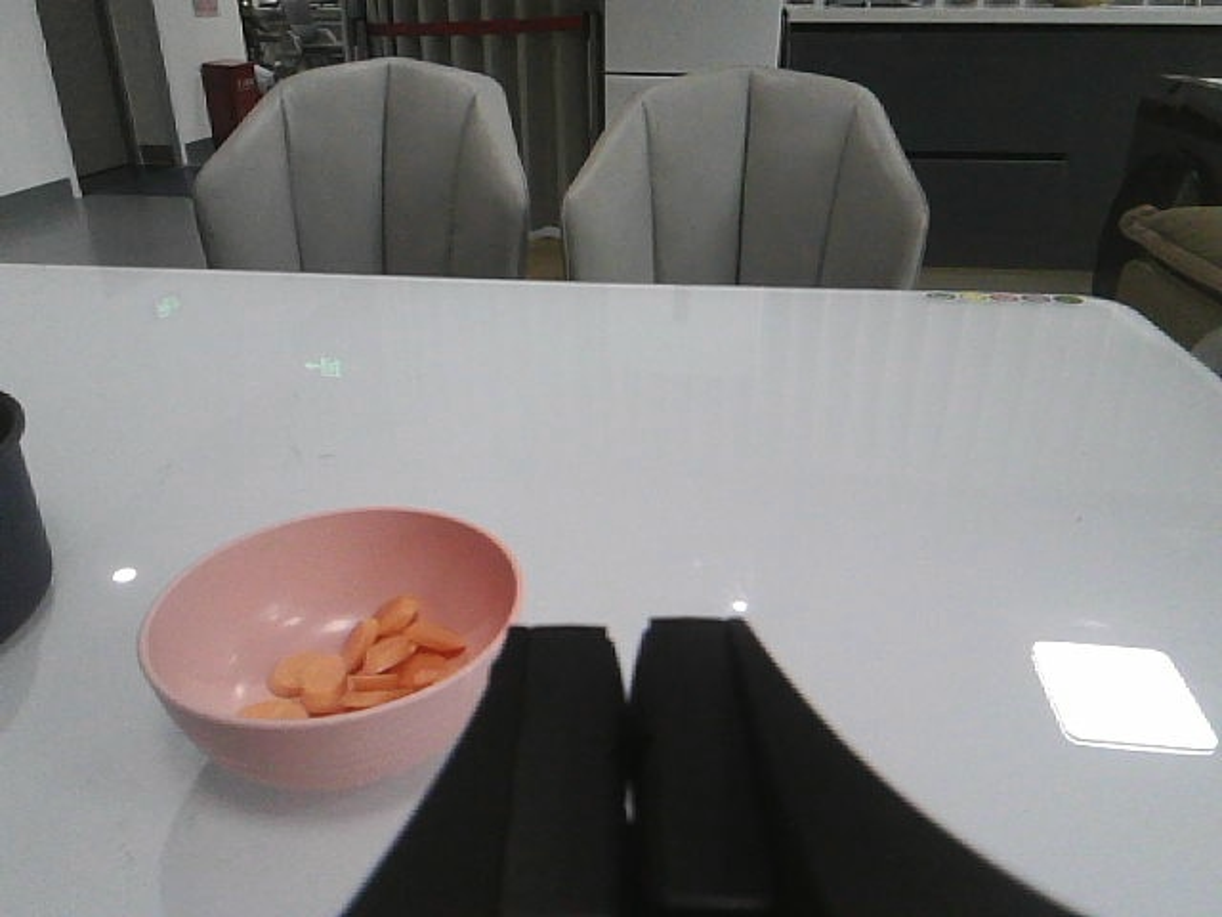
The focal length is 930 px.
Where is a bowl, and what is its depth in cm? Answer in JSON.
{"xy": [287, 591], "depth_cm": 38.7}
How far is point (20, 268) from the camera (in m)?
1.00
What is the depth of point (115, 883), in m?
0.30
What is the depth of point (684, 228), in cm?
116.9
